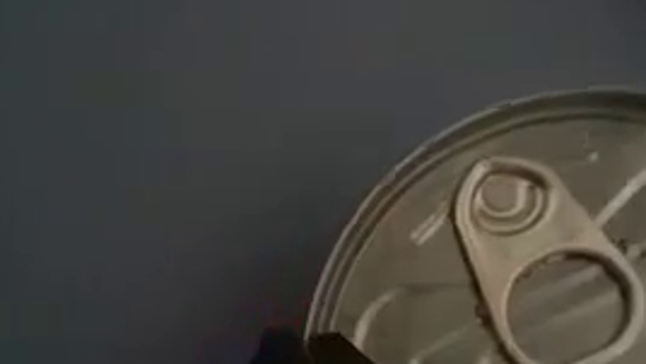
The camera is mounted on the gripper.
<question>Check: pixel (297, 92) nearer than 9 centimeters to camera?
1: No
2: Yes</question>
<answer>1</answer>
<question>What distance is pixel (574, 3) from the camera at?
1: 29.1 centimeters
2: 20.1 centimeters</question>
<answer>2</answer>
<question>Figure out whether pixel (25, 333) or pixel (591, 112) is nearer the camera.
1: pixel (591, 112)
2: pixel (25, 333)</question>
<answer>2</answer>
<question>What's the range from the camera to pixel (594, 95)?
1: 13.6 centimeters
2: 8.5 centimeters
3: 5.4 centimeters
4: 21.5 centimeters</question>
<answer>1</answer>
<question>How far is it from pixel (297, 92) over to pixel (574, 3)?
1: 2.4 centimeters
2: 8.7 centimeters
3: 3.7 centimeters
4: 5.6 centimeters</question>
<answer>2</answer>
<question>Work out how far pixel (329, 90) is from the camera's viewpoint.
1: 15.5 centimeters
2: 63.0 centimeters
3: 31.2 centimeters</question>
<answer>1</answer>
<question>What's the camera's distance to pixel (632, 336)?
1: 5.9 centimeters
2: 13.2 centimeters
3: 4.0 centimeters
4: 8.8 centimeters</question>
<answer>2</answer>
